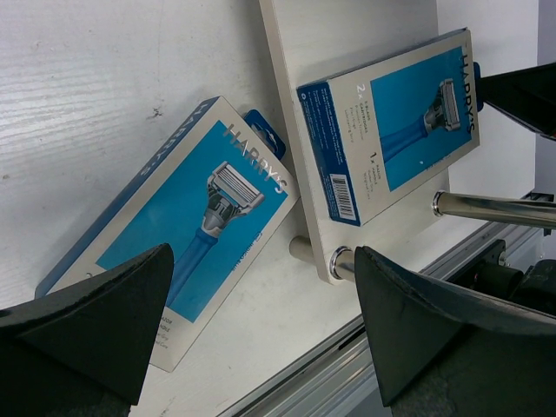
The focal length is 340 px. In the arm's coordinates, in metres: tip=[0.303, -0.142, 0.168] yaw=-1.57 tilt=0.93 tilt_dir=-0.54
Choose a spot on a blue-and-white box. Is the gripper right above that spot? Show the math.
Blue-and-white box: at (213, 195)
Going straight down, the gripper lands at: (177, 217)
Offset right in the image ≈ 0.028 m
Offset up in the image ≈ 0.016 m
Image right, in the arm's axes = (cos(yaw), sin(yaw)) = (cos(-1.57), sin(-1.57)) = (0.001, -1.000)
Image up, in the arm's axes = (-sin(yaw), cos(yaw)) = (1.000, 0.001)
Move = offset right × image right + offset up × image up = 0.028 × (0.001, -1.000) + 0.016 × (1.000, 0.001) = (0.016, -0.028) m
Goal = tip + move = (0.303, -0.142) + (0.016, -0.028) = (0.319, -0.170) m
Length of the move = √(0.016² + (-0.028)²) = 0.032 m
Lined up (within 0.02 m)? 0.032 ≥ 0.02, so no
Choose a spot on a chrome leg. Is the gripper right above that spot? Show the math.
Chrome leg: at (530, 213)
Going straight down, the gripper lands at: (177, 217)
Offset right in the image ≈ 0.282 m
Offset up in the image ≈ -0.003 m
Image right, in the arm's axes = (cos(yaw), sin(yaw)) = (cos(-1.57), sin(-1.57)) = (0.001, -1.000)
Image up, in the arm's axes = (-sin(yaw), cos(yaw)) = (1.000, 0.001)
Move = offset right × image right + offset up × image up = 0.282 × (0.001, -1.000) + (-0.003) × (1.000, 0.001) = (-0.003, -0.282) m
Goal = tip + move = (0.303, -0.142) + (-0.003, -0.282) = (0.300, -0.424) m
Length of the move = √((-0.003)² + (-0.282)²) = 0.282 m
Lined up (within 0.02 m)? 0.282 ≥ 0.02, so no
